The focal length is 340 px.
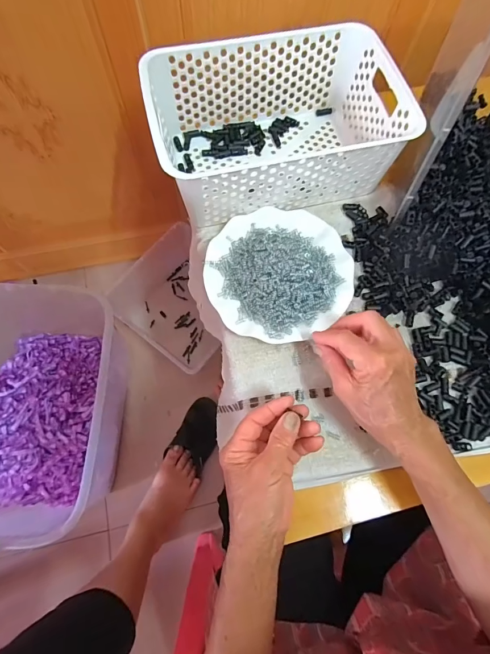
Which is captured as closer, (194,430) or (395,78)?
(395,78)

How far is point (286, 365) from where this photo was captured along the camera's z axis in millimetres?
409

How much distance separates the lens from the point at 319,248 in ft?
1.433

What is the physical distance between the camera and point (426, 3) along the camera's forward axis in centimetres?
52.8

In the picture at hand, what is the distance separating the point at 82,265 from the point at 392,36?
906 millimetres

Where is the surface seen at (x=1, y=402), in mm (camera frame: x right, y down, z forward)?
(-537, 168, 751)

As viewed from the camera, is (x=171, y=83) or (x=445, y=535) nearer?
(x=445, y=535)

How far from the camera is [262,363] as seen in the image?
1.343 feet

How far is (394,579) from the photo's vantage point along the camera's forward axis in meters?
0.414

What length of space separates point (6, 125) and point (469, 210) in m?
0.707

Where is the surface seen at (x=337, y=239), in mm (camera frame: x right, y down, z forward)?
(120, -114, 443)

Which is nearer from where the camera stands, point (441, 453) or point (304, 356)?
point (441, 453)

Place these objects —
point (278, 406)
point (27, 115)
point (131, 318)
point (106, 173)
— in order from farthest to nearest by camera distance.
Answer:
point (131, 318) → point (106, 173) → point (27, 115) → point (278, 406)

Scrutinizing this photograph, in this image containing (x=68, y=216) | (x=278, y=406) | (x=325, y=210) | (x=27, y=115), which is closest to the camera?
(x=278, y=406)

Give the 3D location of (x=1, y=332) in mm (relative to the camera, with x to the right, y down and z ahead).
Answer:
(-656, 16, 915)

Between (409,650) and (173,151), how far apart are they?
0.661 metres

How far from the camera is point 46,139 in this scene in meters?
0.594

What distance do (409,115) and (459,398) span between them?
13.40 inches

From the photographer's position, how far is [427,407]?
0.393 metres

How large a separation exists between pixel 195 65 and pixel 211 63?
2.1 cm

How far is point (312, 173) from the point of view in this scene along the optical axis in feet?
1.341

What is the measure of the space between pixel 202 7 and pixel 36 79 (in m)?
0.267

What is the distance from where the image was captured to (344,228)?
476 mm
